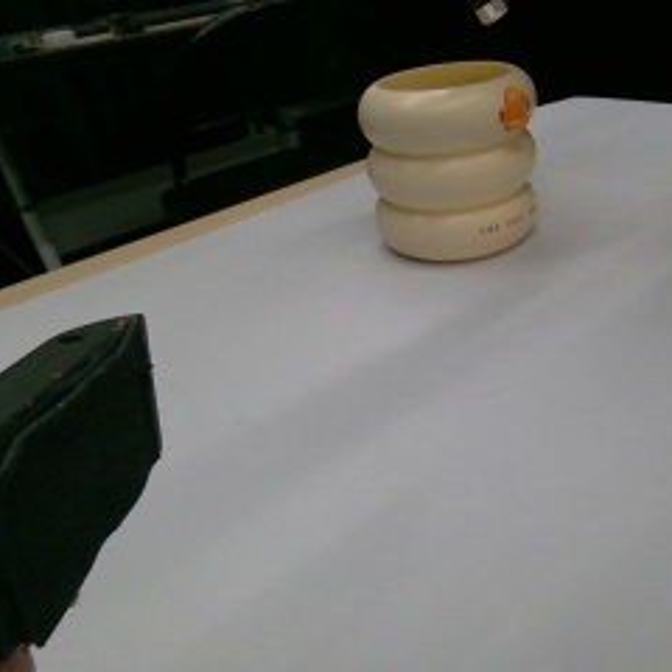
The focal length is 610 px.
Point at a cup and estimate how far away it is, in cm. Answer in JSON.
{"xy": [443, 110], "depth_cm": 32.2}
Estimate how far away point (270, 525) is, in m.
0.214
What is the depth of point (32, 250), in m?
1.603
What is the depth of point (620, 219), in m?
0.402
